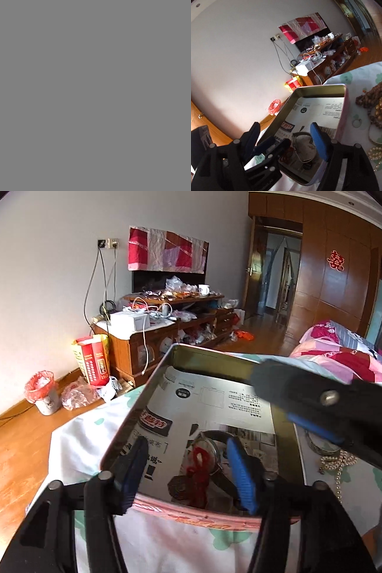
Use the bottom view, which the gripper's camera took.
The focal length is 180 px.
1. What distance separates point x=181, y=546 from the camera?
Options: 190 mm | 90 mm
90 mm
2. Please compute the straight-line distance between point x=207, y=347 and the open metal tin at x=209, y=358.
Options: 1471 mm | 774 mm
1471 mm
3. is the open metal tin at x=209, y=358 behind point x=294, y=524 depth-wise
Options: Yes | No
Yes
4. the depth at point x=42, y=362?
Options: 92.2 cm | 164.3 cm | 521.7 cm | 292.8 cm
92.2 cm
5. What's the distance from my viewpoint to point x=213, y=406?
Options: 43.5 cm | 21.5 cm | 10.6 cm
21.5 cm
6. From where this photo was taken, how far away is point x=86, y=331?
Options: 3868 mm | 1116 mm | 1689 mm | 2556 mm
1116 mm
